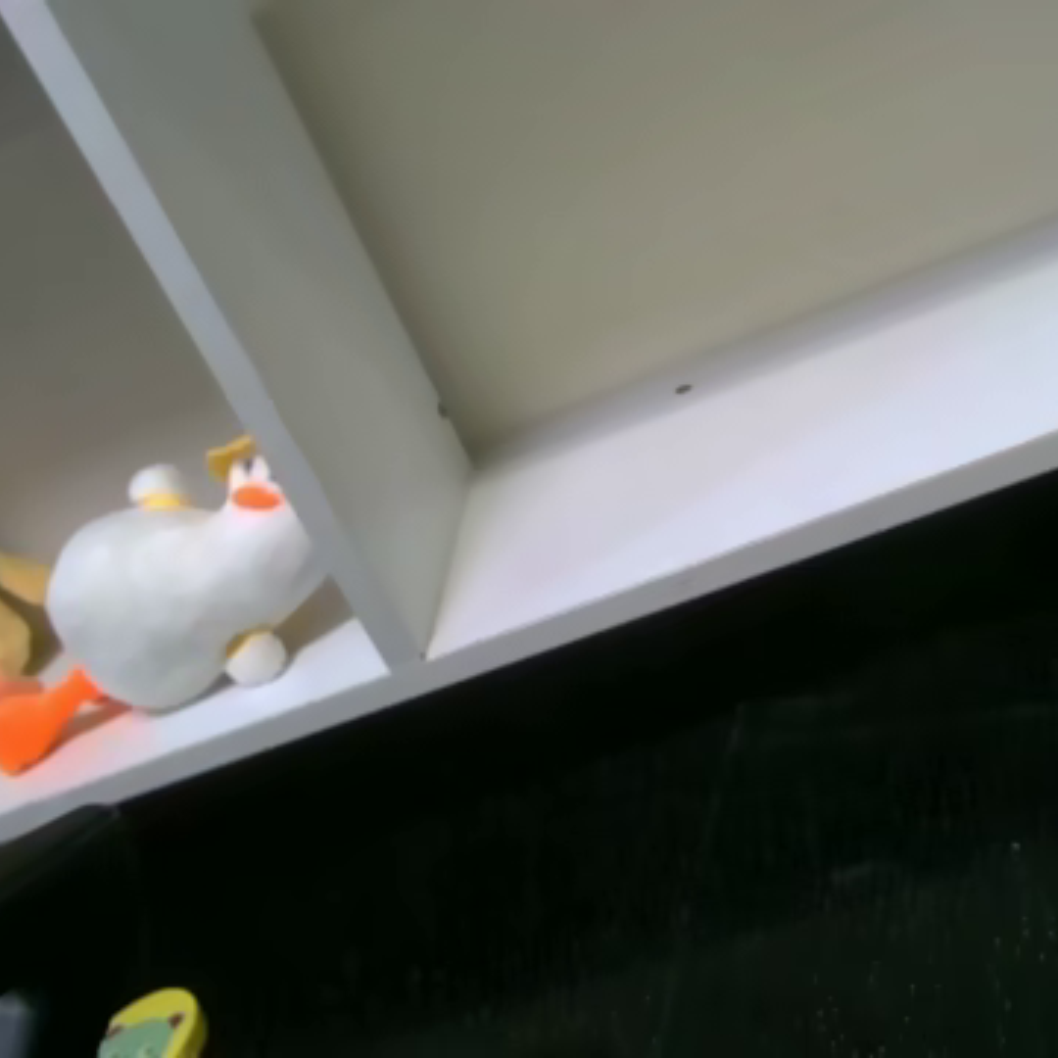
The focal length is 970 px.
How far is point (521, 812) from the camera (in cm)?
37.8
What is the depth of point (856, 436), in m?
0.343
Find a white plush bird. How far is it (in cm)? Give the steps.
Position in the image: (180, 583)
Edge pixels: (98, 518), (166, 706)
Size in pixels = √((166 − 98)² + (706 − 518)²) = 200 px
True size ≈ 7.4 cm
Distance from the camera = focal length × true size / size in pixels = 970 × 7.4 / 200 = 35.9 cm
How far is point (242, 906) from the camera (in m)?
0.397
